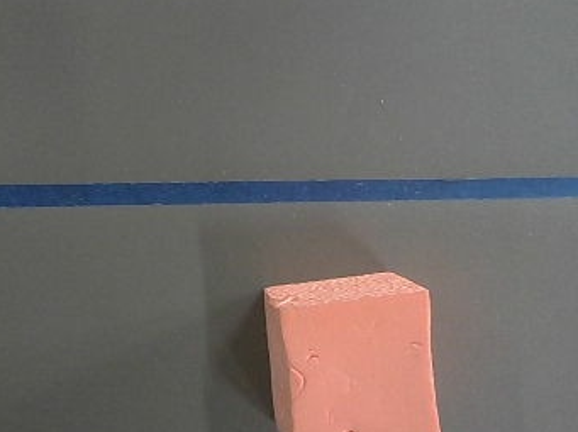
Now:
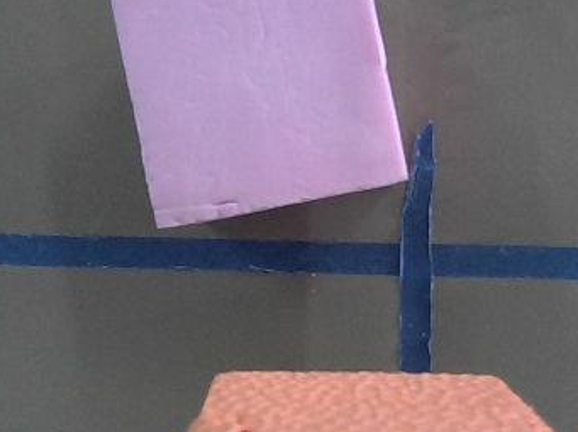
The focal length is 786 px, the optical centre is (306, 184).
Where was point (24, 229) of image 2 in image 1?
out of view
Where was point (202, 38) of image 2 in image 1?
out of view
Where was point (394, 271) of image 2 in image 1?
out of view
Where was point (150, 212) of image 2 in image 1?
out of view
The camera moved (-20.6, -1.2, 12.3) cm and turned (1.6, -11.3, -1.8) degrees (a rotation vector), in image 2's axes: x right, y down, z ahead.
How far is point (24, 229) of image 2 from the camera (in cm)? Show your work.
Match in image 1: out of view, so can't triangulate
Depth ≈ 21.8 cm
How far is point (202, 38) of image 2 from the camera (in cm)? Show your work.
Match in image 1: out of view, so can't triangulate
Depth ≈ 16.4 cm
